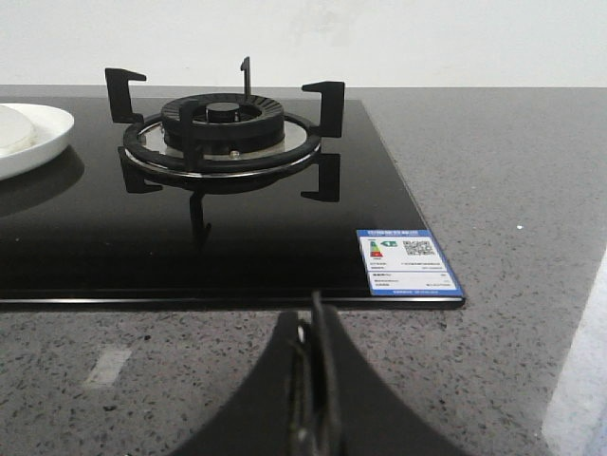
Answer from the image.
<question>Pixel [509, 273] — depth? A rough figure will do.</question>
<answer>Pixel [509, 273] sits about 27 cm away.</answer>
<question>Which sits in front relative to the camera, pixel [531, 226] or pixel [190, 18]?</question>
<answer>It looks like pixel [531, 226] is nearer.</answer>
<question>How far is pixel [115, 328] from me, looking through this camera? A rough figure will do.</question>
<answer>It's roughly 22 cm from the lens.</answer>
